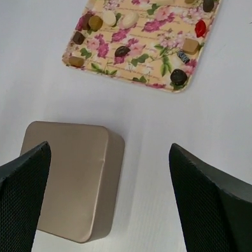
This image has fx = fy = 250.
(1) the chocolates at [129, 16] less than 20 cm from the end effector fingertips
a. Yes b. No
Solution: b.
